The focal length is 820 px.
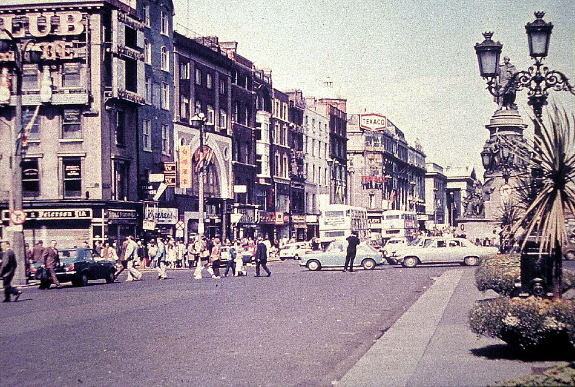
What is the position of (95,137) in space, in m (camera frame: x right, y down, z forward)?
(-11.71, -3.40, 50.44)

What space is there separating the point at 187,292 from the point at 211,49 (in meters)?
42.9

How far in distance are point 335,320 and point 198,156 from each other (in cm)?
4680

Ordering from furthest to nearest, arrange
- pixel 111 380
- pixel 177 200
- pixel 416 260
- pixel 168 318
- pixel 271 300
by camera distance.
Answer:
1. pixel 177 200
2. pixel 416 260
3. pixel 271 300
4. pixel 168 318
5. pixel 111 380

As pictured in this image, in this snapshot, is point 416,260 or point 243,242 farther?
point 243,242

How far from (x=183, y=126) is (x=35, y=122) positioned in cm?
1291

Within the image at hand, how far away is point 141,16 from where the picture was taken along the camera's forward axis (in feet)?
183

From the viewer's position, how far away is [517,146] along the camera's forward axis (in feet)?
35.3

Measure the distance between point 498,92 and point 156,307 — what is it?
32.2 feet

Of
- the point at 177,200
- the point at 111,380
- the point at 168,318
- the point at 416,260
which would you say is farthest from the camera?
the point at 177,200

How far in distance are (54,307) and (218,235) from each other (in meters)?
45.9

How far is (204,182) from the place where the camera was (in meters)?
64.4

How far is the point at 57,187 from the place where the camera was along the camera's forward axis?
50.1 metres

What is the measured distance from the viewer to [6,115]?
5106 cm

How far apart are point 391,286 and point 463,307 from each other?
942cm

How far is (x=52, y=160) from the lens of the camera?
50531 millimetres

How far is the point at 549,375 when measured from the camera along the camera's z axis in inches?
279

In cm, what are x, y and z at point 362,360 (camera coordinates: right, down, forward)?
(103, 227, 1123)

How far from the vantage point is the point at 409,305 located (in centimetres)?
2023

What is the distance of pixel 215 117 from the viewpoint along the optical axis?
67.9 m

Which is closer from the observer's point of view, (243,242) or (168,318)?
(168,318)

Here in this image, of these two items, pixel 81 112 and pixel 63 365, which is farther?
pixel 81 112

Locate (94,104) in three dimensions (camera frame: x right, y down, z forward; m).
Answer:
(-11.90, -5.49, 50.91)
